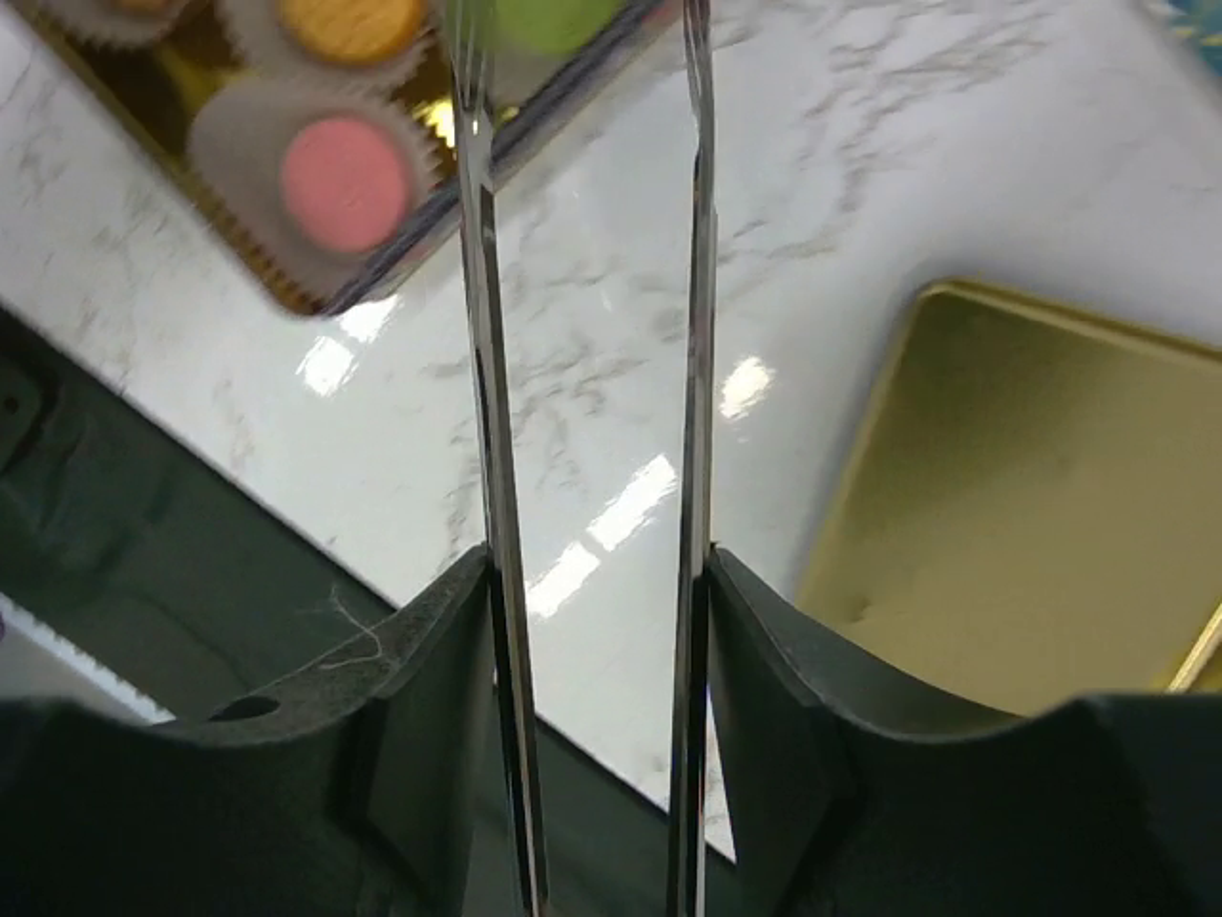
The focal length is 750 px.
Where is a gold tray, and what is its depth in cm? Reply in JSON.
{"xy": [1020, 545], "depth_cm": 29.4}
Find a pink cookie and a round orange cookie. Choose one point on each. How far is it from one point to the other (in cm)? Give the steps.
Pink cookie: at (346, 186), depth ≈ 25.7 cm
Round orange cookie: at (350, 33), depth ≈ 23.9 cm
Offset in the image plane ≈ 4.4 cm
Depth offset = 25.7 - 23.9 = 1.8 cm
Distance = √(offset in the image plane² + depth offset²) = √(4.4² + 1.8²) = 4.8 cm
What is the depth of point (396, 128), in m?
0.235
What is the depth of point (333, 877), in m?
0.063
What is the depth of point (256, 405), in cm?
30.1
